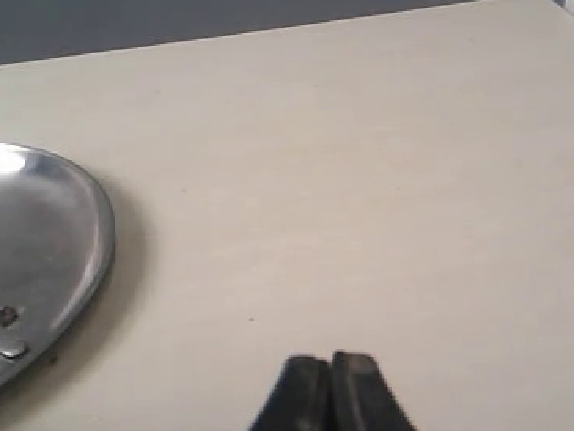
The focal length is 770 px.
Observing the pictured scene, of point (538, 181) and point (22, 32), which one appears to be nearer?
point (538, 181)

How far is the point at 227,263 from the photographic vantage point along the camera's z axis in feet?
1.37

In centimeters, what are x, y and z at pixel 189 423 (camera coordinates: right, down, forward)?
(-4.1, 8.9, 33.5)

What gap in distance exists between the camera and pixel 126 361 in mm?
368

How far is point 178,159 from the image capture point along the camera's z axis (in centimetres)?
50.8

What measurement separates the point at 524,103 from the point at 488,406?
270mm

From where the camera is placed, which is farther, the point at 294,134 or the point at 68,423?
the point at 294,134

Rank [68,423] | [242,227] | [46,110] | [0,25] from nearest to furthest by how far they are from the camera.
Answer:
[68,423] < [242,227] < [46,110] < [0,25]

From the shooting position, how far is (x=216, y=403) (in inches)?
13.47

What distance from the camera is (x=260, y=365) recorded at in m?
0.36

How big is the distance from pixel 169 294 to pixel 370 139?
0.594ft

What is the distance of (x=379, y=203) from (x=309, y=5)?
1.808 ft

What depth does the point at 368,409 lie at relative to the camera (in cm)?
9.6

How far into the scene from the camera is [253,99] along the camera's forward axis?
0.57m

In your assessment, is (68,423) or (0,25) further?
(0,25)

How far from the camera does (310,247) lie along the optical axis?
42.3 centimetres

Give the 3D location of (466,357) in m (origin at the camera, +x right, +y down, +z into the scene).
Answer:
(0.081, 0.065, 0.348)

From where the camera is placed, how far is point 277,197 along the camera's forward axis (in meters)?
0.46

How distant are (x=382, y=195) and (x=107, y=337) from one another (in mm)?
176

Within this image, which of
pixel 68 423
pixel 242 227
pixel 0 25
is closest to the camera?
pixel 68 423

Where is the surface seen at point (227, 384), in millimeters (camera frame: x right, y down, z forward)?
(-26, 75, 350)

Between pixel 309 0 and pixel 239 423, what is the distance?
701mm

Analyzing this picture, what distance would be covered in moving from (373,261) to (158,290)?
11.3 cm
